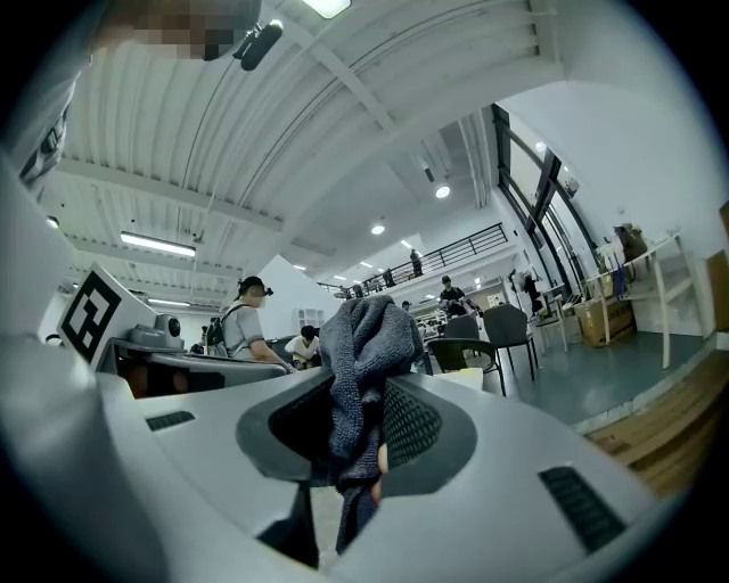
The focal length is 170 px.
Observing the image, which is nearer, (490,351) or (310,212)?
(490,351)

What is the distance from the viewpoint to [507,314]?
134.3 centimetres

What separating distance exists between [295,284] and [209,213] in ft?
11.607

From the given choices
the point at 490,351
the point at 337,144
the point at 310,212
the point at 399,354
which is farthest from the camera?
the point at 310,212

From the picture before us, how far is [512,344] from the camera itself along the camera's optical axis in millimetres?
1320

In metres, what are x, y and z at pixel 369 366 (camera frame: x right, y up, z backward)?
(0.004, -0.042, -0.087)

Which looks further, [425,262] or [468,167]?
[425,262]

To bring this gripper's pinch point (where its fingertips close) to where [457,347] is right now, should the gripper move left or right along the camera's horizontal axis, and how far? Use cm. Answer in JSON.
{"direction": "right", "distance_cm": 67.5}

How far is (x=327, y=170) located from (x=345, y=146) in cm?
34.6

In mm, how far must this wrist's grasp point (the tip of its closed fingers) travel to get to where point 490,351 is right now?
1362

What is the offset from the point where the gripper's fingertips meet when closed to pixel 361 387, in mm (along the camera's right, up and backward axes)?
(6, -2, 21)

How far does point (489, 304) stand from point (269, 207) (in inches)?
280.00

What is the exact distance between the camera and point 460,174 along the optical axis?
465.2cm

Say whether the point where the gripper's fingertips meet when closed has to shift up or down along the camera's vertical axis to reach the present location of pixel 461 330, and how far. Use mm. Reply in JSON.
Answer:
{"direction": "down", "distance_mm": 498}

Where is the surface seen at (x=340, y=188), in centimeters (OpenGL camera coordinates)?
(-25.6, 110.6, -176.3)

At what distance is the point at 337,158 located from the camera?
1591 mm

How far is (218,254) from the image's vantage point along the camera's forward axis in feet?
8.730

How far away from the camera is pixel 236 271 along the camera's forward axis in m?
3.347

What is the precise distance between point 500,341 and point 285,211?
3.018 metres

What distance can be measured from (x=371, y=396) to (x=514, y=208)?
6.665m

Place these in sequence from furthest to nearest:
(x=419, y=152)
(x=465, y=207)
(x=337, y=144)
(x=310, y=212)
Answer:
(x=465, y=207), (x=419, y=152), (x=310, y=212), (x=337, y=144)

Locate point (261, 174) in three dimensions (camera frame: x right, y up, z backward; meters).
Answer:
(-1.119, 1.241, -1.536)

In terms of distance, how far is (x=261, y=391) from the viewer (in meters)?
0.066

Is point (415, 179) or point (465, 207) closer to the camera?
point (415, 179)

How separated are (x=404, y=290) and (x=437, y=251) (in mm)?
2072

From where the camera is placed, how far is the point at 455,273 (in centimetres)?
599.6

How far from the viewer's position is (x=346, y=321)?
0.109 metres
